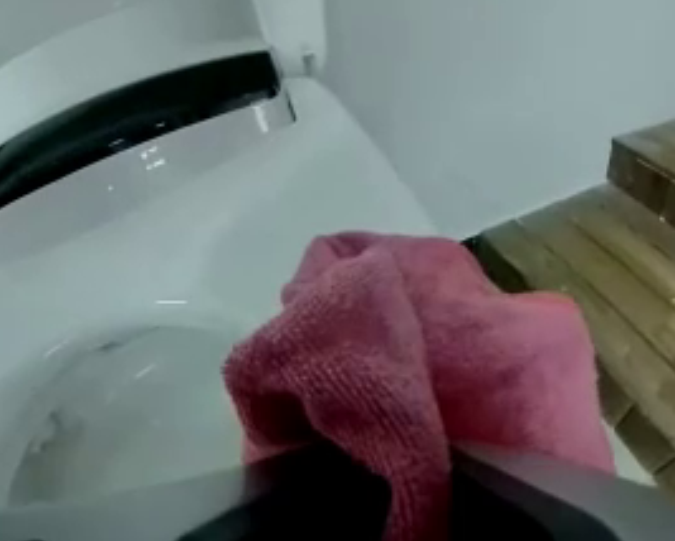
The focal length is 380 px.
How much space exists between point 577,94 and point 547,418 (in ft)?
2.23

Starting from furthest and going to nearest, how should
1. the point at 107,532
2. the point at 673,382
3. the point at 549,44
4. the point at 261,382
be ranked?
1. the point at 549,44
2. the point at 673,382
3. the point at 261,382
4. the point at 107,532

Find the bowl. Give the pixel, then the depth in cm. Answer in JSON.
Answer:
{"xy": [87, 400], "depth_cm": 31.1}

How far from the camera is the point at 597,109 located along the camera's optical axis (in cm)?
57.7

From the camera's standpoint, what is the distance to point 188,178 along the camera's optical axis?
23.4 centimetres

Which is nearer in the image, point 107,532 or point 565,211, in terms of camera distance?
point 107,532

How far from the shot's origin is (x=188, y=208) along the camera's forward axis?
227mm

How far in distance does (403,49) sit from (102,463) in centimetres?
57.8

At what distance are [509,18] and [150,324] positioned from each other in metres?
0.57

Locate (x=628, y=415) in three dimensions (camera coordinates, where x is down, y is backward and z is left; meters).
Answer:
(0.205, -0.409, -0.385)

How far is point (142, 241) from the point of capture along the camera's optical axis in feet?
0.73

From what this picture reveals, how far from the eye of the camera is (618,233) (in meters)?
0.59

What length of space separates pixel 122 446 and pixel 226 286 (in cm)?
25.3

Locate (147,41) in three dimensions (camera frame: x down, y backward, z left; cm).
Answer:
(-18.4, -27.5, 16.2)

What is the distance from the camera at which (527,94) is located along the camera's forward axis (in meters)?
0.53

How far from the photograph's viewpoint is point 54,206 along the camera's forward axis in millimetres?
222

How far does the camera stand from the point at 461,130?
0.55 metres

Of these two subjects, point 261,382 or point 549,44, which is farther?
point 549,44
